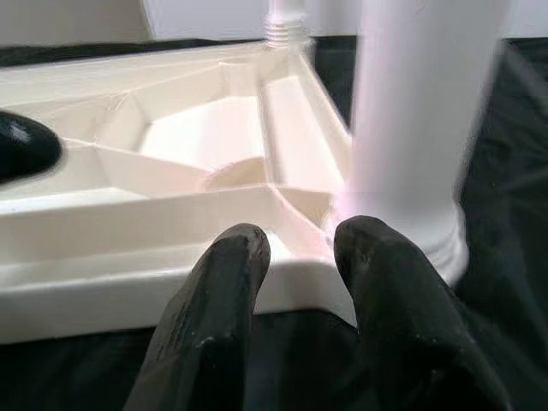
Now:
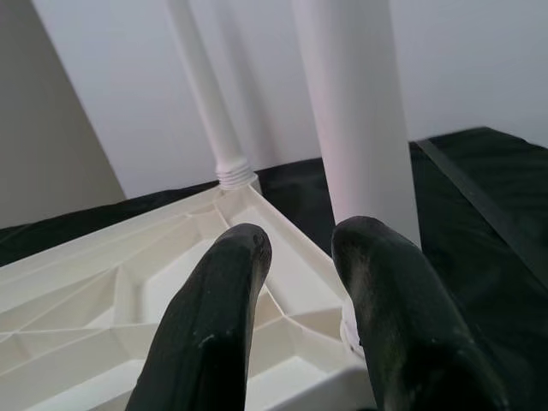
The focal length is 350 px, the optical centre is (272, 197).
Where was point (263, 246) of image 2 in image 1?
on the gripper
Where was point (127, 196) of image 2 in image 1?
[170, 38]
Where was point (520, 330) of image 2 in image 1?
out of view
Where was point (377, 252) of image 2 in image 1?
on the gripper
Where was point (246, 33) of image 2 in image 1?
out of view
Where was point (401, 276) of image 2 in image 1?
on the gripper
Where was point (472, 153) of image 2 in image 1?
out of view
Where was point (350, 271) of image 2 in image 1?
on the gripper
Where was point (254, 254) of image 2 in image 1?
on the gripper
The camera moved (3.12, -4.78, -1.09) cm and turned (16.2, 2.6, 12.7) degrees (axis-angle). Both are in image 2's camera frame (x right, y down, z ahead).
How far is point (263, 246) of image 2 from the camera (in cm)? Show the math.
Match in image 1: it moves with the camera, so can't triangulate
Depth ≈ 8.8 cm
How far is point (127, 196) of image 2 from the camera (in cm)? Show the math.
Match in image 1: (170, 38)
Lens distortion: small
Without the rotation = (170, 38) rotated by (-16.2, -2.6, -12.7) degrees = (140, 170)
Parallax in y = 170 - 196 = -26 px
Pixels from centre = 170 - 197 = -27 px
Depth = (focal length · move down - pixels from centre · move ahead) / parallax = (350 · (-4.78) - (-27) · (-1.09)) / (-26) = (-1673 - 29.43) / (-26) = -1702.43 / (-26) = 65.5 cm
